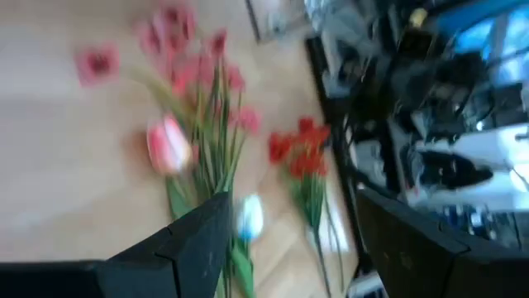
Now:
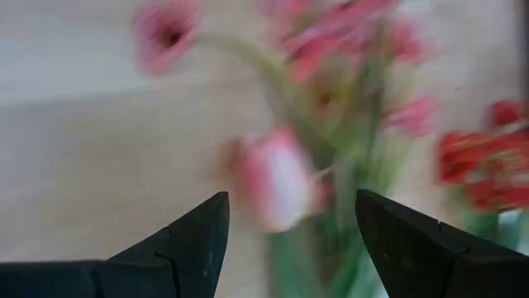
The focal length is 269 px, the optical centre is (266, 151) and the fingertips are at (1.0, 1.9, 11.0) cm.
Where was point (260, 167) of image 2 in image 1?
[162, 136]
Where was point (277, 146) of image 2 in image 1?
[170, 125]
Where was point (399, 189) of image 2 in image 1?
[243, 160]
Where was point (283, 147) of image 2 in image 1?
[173, 126]
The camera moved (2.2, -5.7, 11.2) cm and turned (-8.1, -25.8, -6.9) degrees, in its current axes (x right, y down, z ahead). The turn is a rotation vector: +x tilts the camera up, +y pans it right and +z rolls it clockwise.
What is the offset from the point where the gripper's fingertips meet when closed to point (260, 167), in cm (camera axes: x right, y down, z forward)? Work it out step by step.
Match in image 1: (162, 136)
Lens distortion: small
Corrected for the turn = (162, 136) rotated by (8.1, 25.8, 6.9) degrees = (292, 94)
Shift in y = 94 - 167 = -73 px
Pixels from centre = 94 - 151 = -57 px
Depth = (focal length * move down - pixels from centre * move ahead) / shift = (269 * (-5.7) - (-57) * 11.2) / (-73) = (-1533.3 - (-638.4)) / (-73) = -894.9 / (-73) = 12.3 cm
Right of the camera = (x - centre x) * depth / focal length = (260 - 266) * 12.3 / 269 = -0.3 cm
Down from the camera = (y - centre y) * depth / focal length = (167 - 151) * 12.3 / 269 = 0.7 cm
From the fingertips = (right, down, depth) - fingertips = (-0.3, 0.7, 12.3) - (1.0, 1.9, 11.0) = (-1.3, -1.2, 1.3) cm
Is that point where the fingertips would close? no
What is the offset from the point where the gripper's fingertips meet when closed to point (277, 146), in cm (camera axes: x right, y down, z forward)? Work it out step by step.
Match in image 1: (170, 125)
Lens distortion: small
Corrected for the turn = (170, 125) rotated by (8.1, 25.8, 6.9) degrees = (300, 84)
Shift in y = 84 - 146 = -62 px
Pixels from centre = 84 - 151 = -67 px
Depth = (focal length * move down - pixels from centre * move ahead) / shift = (269 * (-5.7) - (-67) * 11.2) / (-62) = (-1533.3 - (-750.4)) / (-62) = -782.9 / (-62) = 12.6 cm
Right of the camera = (x - centre x) * depth / focal length = (277 - 266) * 12.6 / 269 = 0.5 cm
Down from the camera = (y - centre y) * depth / focal length = (146 - 151) * 12.6 / 269 = -0.2 cm
From the fingertips = (right, down, depth) - fingertips = (0.5, -0.2, 12.6) - (1.0, 1.9, 11.0) = (-0.5, -2.1, 1.6) cm
Is that point where the fingertips would close? no
